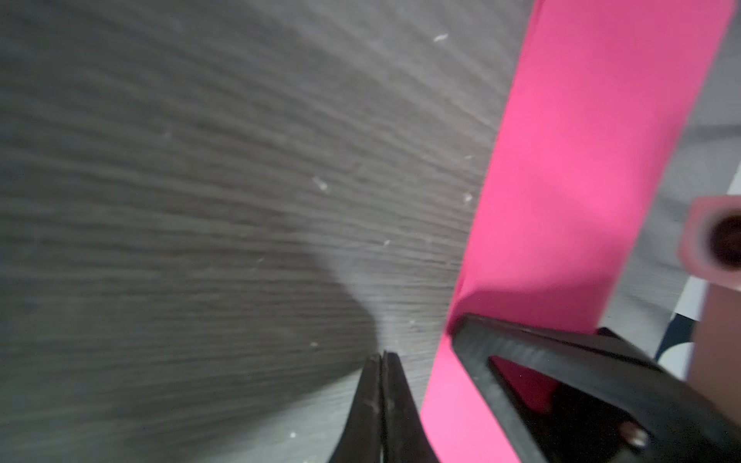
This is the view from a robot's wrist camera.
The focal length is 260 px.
<question>Check: the strip at (582, 160) lies to the left of the end effector? (yes/no)</question>
<answer>No.</answer>
<question>how much further forward from the jaw tips to the strip at (582, 160)</question>
<answer>~47 millimetres.</answer>
<question>For the gripper to line up with the strip at (582, 160), what vertical move in the gripper frame is needed?</question>
<answer>Up: 61 millimetres.</answer>
